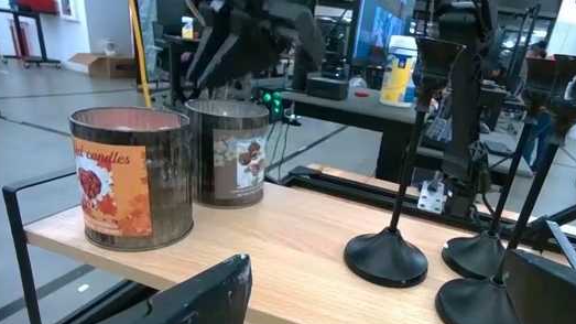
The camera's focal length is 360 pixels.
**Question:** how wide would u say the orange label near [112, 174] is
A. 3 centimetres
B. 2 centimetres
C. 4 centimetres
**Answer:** C.

